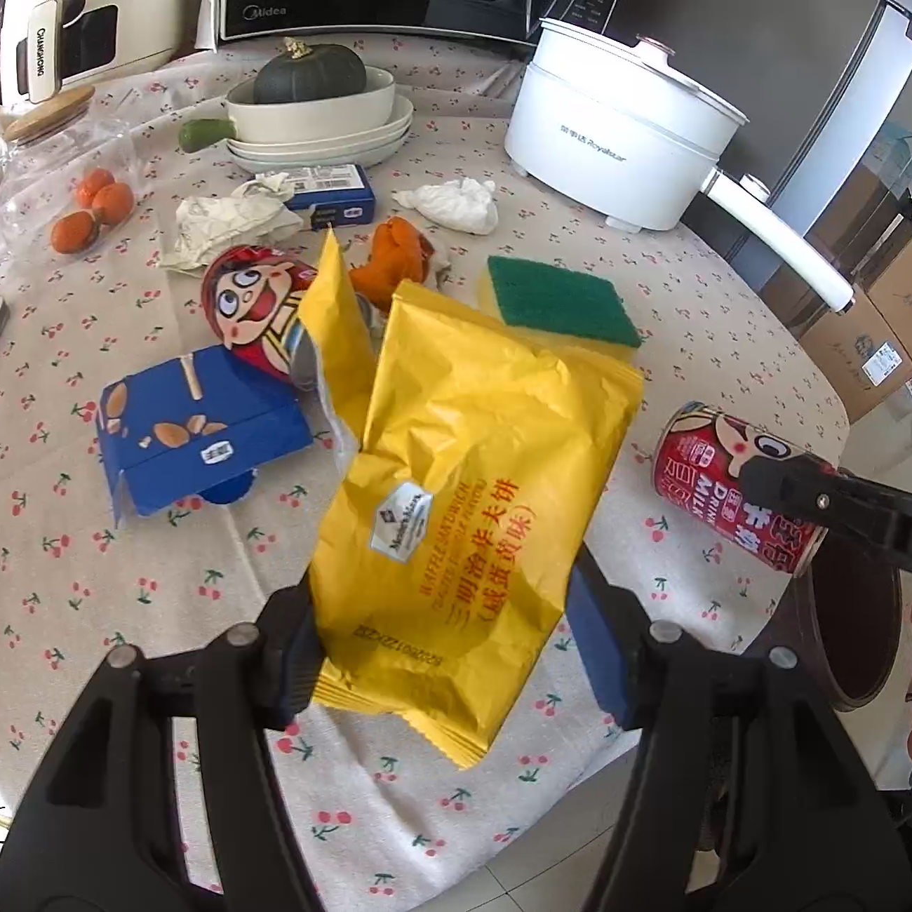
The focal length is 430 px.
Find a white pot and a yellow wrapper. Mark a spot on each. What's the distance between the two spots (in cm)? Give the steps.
White pot: pixel (608, 125), depth ~ 28.2 cm
Yellow wrapper: pixel (460, 511), depth ~ 10.2 cm
Offset across the image ~ 32.0 cm
Depth offset = 28.2 - 10.2 = 18.0 cm
Total distance = sqrt(offset across the image**2 + depth offset**2) = sqrt(32.0**2 + 18.0**2) = 36.7 cm
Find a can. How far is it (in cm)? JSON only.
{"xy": [706, 445], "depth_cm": 16.5}
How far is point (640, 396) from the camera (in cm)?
11.0
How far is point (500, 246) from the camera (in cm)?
29.8
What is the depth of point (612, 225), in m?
0.37
